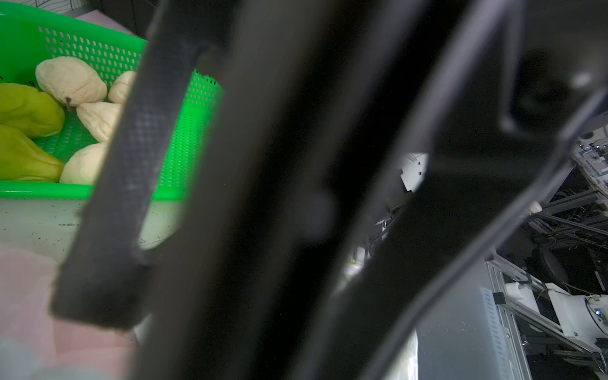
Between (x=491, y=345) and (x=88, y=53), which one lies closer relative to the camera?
(x=88, y=53)

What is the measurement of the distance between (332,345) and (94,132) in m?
0.411

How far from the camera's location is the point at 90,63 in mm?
346

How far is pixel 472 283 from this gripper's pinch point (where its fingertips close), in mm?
763

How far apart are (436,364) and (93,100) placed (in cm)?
78.4

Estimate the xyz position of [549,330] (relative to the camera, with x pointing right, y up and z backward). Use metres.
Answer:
(0.793, -0.432, -0.676)

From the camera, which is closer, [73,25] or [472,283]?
[73,25]

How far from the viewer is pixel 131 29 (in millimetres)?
458

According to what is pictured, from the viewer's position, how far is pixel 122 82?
33.9 cm

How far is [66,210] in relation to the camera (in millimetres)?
294

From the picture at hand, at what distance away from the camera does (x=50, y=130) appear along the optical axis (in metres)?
0.298

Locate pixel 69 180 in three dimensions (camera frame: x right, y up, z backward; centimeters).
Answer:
(-28.7, 0.4, -26.6)

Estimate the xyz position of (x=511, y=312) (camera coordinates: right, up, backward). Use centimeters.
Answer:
(64.0, -36.2, -64.3)

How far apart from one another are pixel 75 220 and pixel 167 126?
37.4cm

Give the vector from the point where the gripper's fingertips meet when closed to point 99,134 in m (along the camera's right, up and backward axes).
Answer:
(-0.286, 0.117, -0.210)

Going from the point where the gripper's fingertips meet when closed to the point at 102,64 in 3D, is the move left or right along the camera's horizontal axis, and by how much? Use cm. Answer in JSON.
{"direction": "left", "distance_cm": 32.3}

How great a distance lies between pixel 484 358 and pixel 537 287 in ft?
1.440

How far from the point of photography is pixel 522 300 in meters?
0.681

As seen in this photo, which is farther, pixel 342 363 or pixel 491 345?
pixel 491 345

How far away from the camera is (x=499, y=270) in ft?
2.324

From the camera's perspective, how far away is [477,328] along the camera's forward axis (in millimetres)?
553

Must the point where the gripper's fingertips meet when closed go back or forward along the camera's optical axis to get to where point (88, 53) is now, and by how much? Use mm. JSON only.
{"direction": "forward", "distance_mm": 240}

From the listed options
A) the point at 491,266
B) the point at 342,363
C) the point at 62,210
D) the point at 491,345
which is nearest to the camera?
the point at 342,363

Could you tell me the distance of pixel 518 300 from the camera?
676mm

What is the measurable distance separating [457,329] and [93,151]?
0.788 m

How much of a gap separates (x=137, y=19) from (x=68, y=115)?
0.237 m

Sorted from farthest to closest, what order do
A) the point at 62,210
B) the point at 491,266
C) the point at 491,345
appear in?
the point at 491,266 → the point at 491,345 → the point at 62,210
